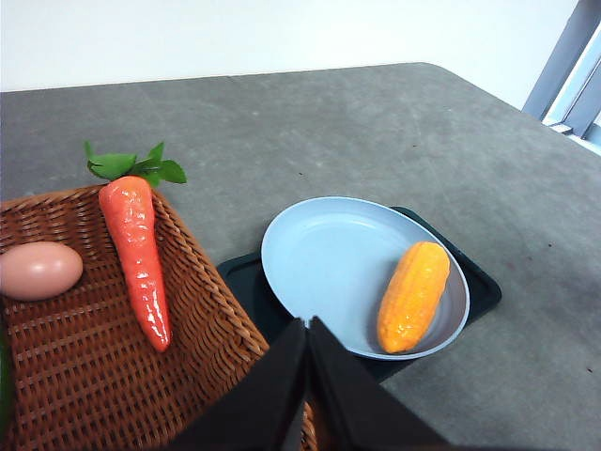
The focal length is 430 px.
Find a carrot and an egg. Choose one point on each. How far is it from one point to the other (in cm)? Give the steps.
Carrot: pixel (136, 255), depth ≈ 32.3 cm
Egg: pixel (38, 271), depth ≈ 30.7 cm
Difference in the image plane ≈ 6.5 cm
Depth difference = 32.3 - 30.7 = 1.6 cm
Total distance = sqrt(difference in the image plane^2 + depth difference^2) = sqrt(6.5^2 + 1.6^2) = 6.7 cm
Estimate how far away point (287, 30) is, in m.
0.767
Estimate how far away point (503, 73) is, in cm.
123.5
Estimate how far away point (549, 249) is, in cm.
54.4
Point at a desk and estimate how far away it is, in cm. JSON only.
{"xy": [376, 123], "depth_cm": 72.5}
